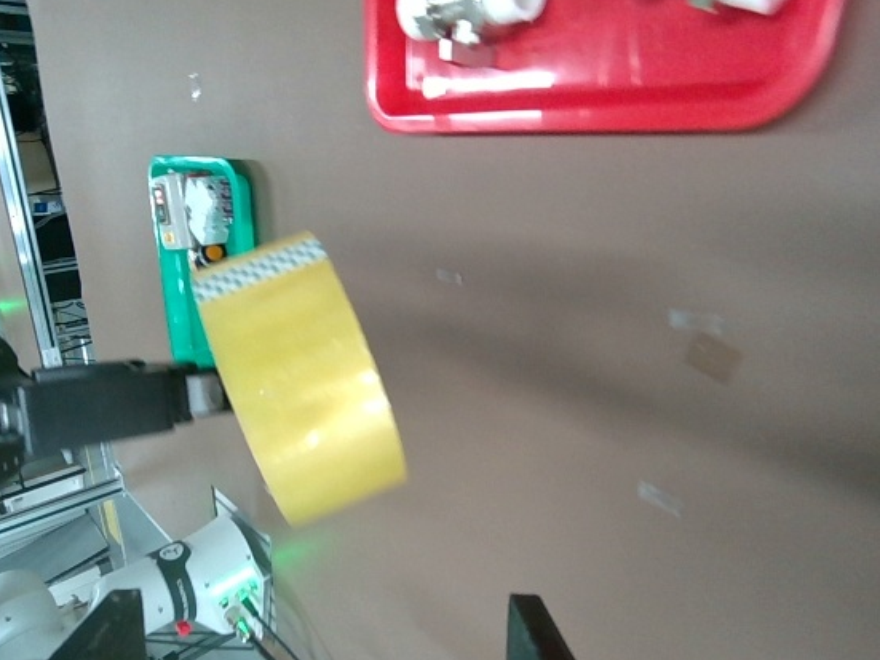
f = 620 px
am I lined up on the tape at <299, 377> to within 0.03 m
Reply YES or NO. NO.
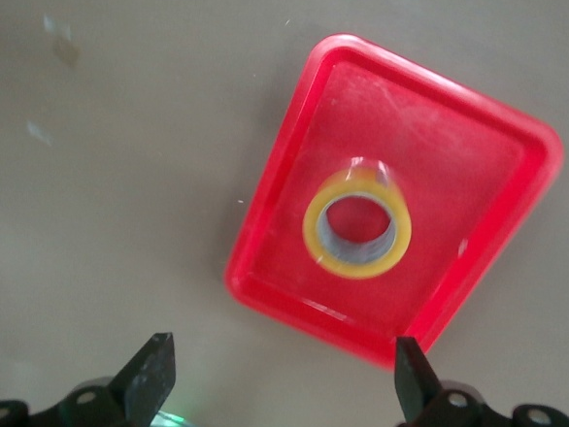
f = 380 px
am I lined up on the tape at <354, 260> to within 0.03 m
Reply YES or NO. NO.
